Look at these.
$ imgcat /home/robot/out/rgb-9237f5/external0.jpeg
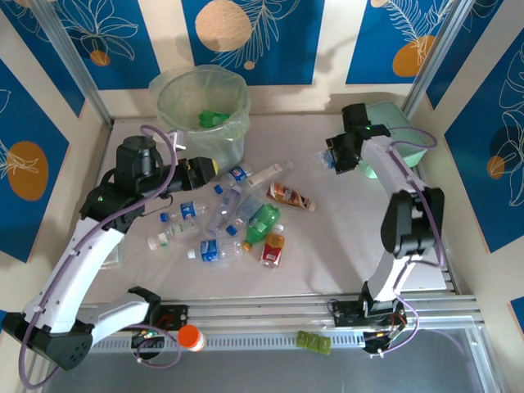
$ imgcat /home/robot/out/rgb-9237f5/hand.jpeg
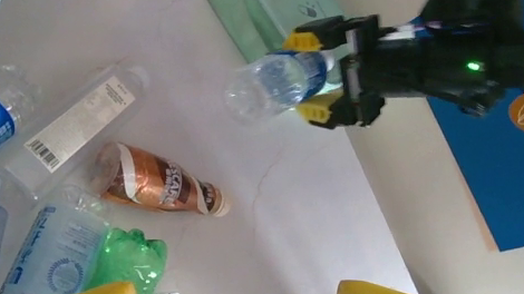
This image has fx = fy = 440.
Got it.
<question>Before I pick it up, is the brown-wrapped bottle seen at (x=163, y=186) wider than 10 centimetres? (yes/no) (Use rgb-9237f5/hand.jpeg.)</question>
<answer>no</answer>
